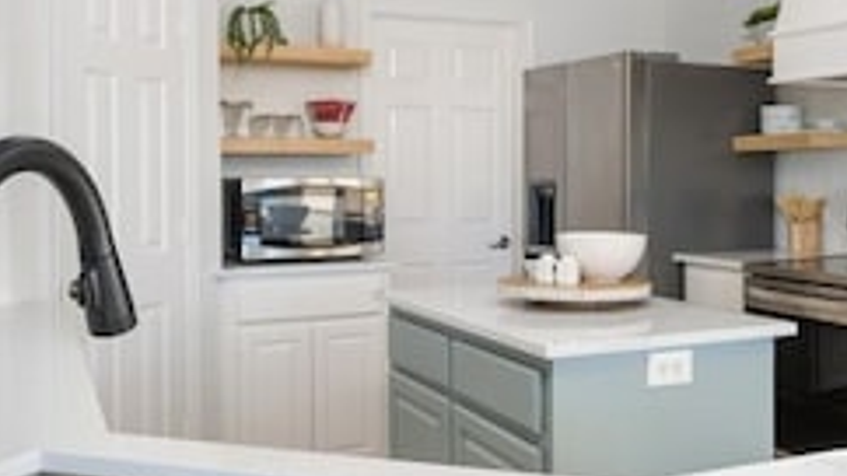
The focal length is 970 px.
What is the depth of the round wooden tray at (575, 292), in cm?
241.7
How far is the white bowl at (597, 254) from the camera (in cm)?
250.4
